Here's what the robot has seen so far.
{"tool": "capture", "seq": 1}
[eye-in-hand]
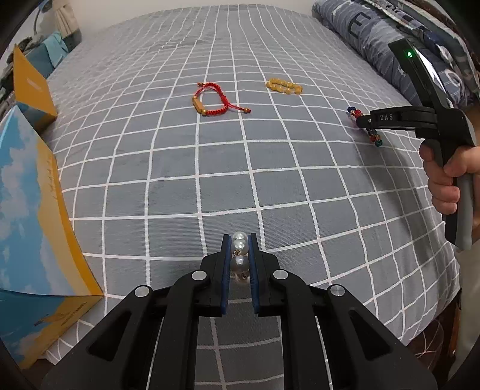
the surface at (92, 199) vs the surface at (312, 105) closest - the surface at (92, 199)
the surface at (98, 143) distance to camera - 183 mm
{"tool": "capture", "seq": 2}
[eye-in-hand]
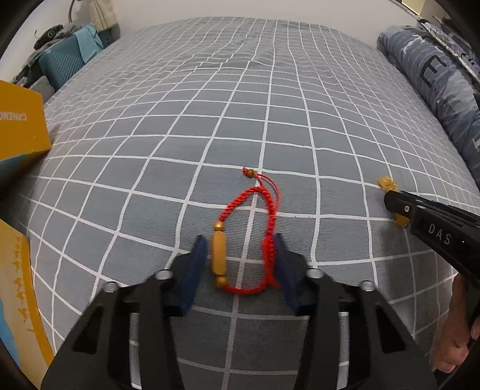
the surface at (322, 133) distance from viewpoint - 182 mm
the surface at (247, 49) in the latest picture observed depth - 369 mm
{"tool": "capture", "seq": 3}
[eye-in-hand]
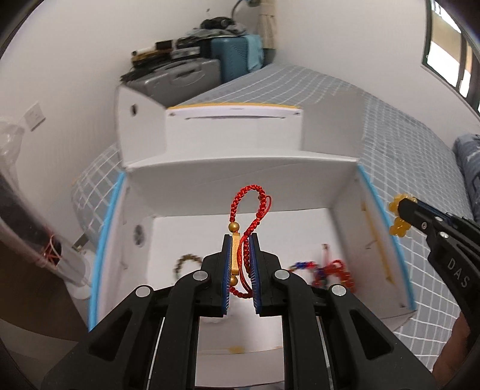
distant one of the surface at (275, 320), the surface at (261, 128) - the surface at (261, 128)
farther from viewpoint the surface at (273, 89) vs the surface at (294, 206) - the surface at (273, 89)
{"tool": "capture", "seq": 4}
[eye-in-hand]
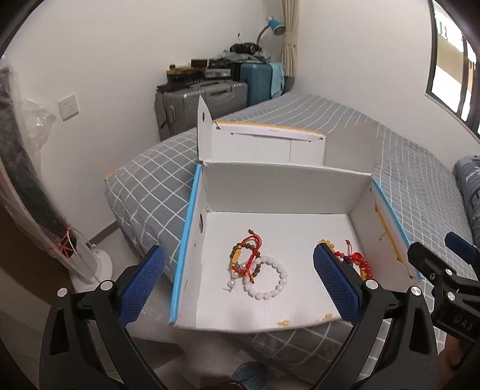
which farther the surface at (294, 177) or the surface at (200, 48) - the surface at (200, 48)
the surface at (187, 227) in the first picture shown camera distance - 149 mm
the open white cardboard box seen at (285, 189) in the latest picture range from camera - 325 mm
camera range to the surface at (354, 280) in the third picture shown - 232 mm
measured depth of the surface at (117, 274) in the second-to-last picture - 163 mm
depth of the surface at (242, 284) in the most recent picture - 270 mm
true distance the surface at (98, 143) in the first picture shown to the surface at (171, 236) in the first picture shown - 168 mm
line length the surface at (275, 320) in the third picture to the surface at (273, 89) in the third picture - 873 mm
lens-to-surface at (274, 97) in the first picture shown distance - 239 mm
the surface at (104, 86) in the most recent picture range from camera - 529 mm
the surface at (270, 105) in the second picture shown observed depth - 210 mm
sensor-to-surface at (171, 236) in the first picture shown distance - 144 mm
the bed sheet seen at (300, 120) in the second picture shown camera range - 195 mm
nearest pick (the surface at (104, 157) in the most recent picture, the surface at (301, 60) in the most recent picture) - the surface at (104, 157) in the most recent picture
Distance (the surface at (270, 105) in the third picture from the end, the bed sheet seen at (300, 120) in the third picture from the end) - 43 mm
